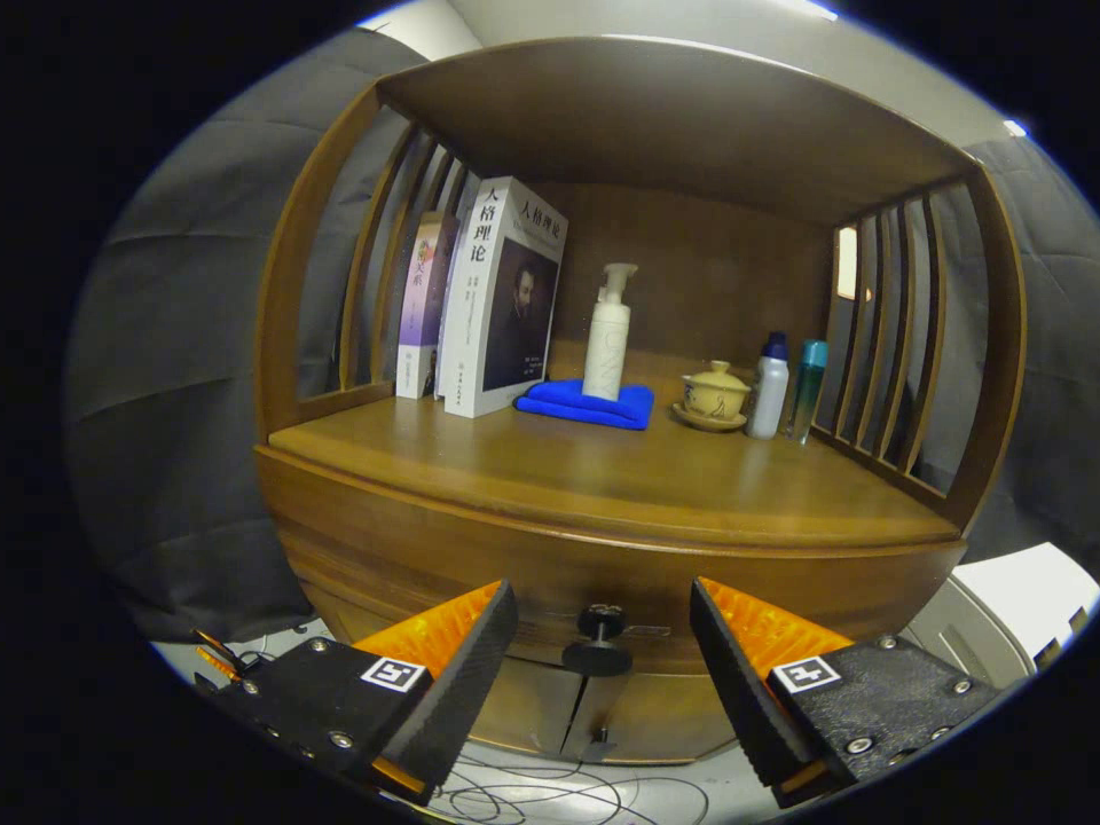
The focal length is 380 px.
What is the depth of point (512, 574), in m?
0.185
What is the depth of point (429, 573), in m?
0.191
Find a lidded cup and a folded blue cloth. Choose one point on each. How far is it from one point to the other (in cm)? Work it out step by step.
Lidded cup: at (714, 397), depth ≈ 38.6 cm
Folded blue cloth: at (587, 403), depth ≈ 37.2 cm
Offset in the image plane ≈ 13.4 cm
Depth offset = 38.6 - 37.2 = 1.4 cm
Total distance = √(offset in the image plane² + depth offset²) = √(13.4² + 1.4²) = 13.5 cm
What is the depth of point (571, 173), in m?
0.404
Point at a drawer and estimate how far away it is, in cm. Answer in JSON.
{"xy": [397, 562], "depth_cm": 19.2}
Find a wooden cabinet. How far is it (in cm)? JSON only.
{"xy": [615, 551], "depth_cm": 17.8}
